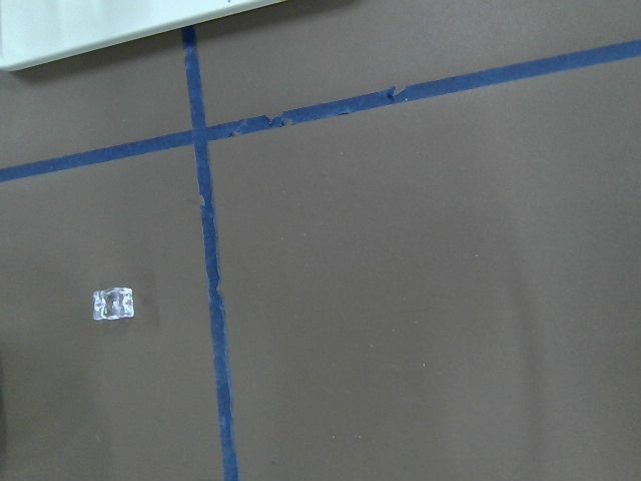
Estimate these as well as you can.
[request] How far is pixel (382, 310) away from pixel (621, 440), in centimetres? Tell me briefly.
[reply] Around 14.6 cm.
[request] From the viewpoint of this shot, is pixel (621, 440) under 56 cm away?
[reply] Yes
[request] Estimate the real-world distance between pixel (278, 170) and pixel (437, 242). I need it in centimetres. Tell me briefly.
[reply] I get 11.0 cm.
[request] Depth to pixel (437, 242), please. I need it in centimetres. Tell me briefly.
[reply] I'd say 27.9 cm.
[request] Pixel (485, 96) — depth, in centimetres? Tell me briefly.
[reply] 28.2 cm or so.
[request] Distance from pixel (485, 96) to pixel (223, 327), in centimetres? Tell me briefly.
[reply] Close to 21.7 cm.
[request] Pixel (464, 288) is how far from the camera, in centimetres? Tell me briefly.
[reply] It's roughly 27.4 cm from the lens.
